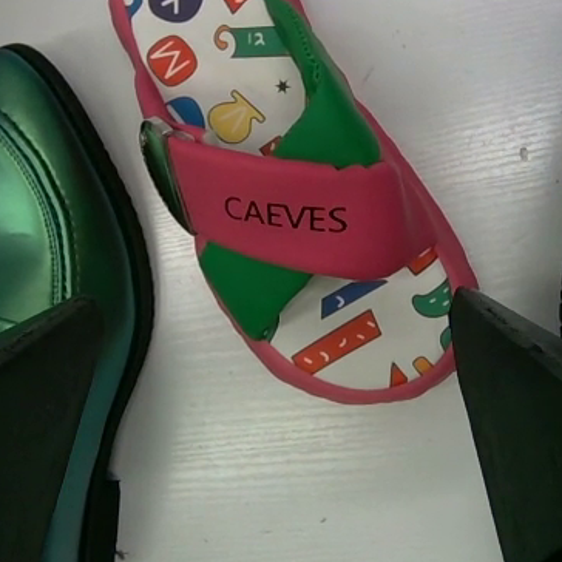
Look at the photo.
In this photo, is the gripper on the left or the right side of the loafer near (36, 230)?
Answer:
right
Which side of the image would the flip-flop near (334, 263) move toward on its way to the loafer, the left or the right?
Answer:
left
